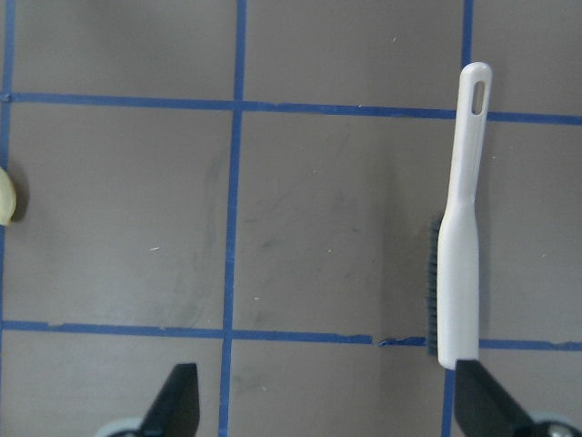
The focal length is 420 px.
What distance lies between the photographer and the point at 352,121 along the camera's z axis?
0.44 m

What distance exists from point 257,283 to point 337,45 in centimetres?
26.2

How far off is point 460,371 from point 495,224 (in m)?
0.35

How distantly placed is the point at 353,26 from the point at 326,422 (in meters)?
0.42

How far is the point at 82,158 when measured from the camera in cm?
44.1

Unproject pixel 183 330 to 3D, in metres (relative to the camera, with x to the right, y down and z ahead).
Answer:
(-0.115, 0.117, 0.447)

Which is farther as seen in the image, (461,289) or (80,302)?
(80,302)

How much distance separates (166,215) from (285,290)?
5.80 inches

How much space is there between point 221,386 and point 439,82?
393mm

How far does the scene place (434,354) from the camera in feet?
1.47

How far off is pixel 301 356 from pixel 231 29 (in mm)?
350

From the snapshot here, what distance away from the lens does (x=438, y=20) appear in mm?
437

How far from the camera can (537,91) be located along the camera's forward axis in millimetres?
439

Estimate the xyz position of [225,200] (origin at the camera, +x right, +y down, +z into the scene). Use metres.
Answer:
(-0.070, -0.020, 0.442)

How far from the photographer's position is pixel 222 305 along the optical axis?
0.45 meters

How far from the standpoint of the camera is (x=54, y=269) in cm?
44.5

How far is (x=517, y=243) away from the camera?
0.45 m

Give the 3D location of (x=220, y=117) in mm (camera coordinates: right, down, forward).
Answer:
(-75, -106, 440)

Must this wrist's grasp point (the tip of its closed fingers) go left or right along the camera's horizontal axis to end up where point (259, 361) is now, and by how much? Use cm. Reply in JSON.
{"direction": "left", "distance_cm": 4.7}

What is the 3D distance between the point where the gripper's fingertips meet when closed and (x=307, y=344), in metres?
0.30

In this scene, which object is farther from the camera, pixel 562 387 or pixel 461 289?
pixel 562 387

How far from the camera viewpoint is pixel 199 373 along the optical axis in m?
0.45

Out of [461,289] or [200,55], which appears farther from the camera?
[200,55]

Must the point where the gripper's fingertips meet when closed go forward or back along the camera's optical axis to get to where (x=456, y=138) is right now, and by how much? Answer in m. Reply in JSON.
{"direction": "forward", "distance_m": 0.226}

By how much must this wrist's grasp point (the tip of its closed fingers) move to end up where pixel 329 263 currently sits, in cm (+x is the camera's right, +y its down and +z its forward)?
(2.7, -1.2, 28.4)
